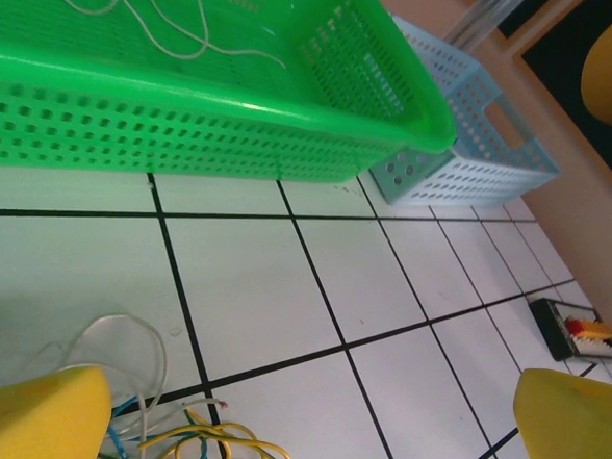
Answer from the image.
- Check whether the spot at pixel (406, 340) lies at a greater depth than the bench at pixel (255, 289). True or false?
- true
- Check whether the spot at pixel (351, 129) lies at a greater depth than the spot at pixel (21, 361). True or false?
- true
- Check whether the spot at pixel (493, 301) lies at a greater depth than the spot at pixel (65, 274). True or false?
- true
